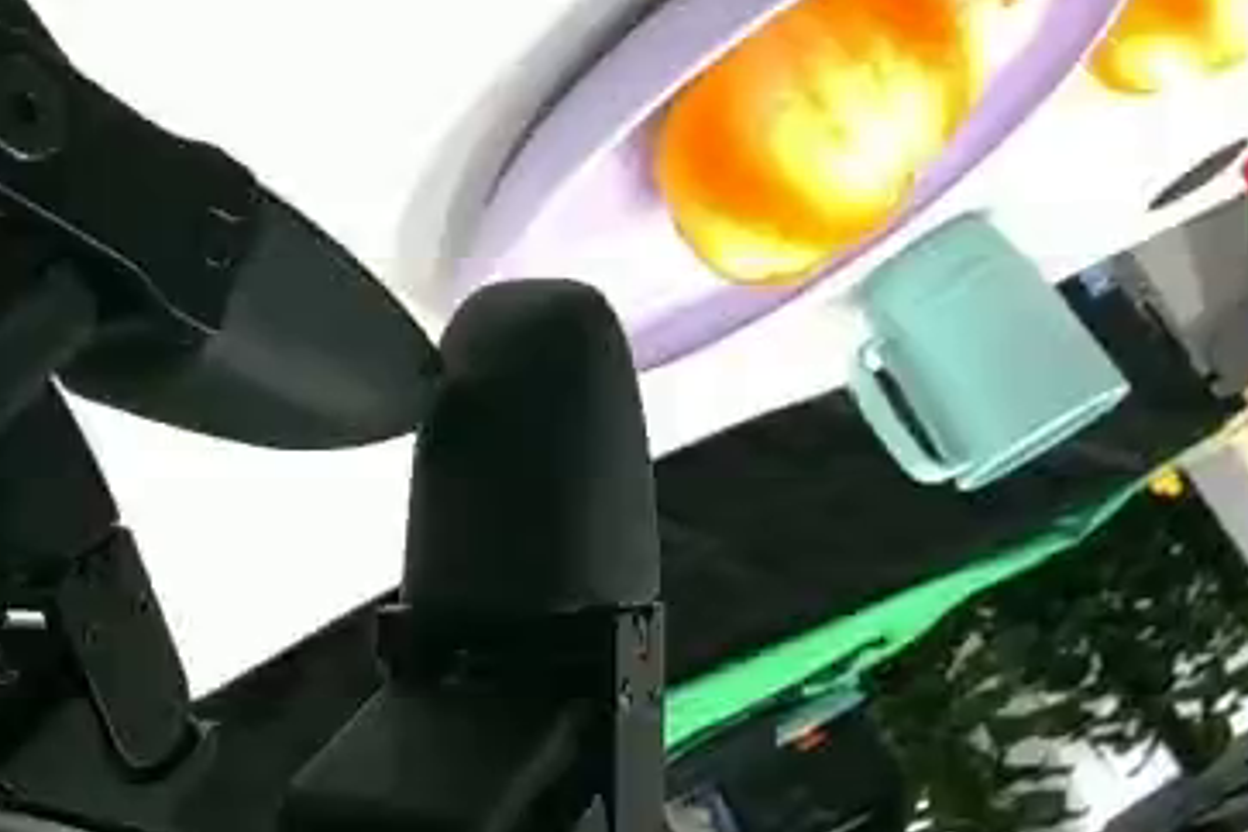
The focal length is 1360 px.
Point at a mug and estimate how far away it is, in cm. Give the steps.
Position in the image: (991, 355)
Opposite edges: (870, 428), (1057, 292)
Size in pixels = sqrt((1057 - 870)**2 + (428 - 292)**2) = 231 px
Actual size ~ 9.2 cm
Depth = focal length * actual size / size in pixels = 1360 * 9.2 / 231 = 54.2 cm
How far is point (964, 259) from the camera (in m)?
0.547
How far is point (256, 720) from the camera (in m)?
0.879
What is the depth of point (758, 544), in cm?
101.9
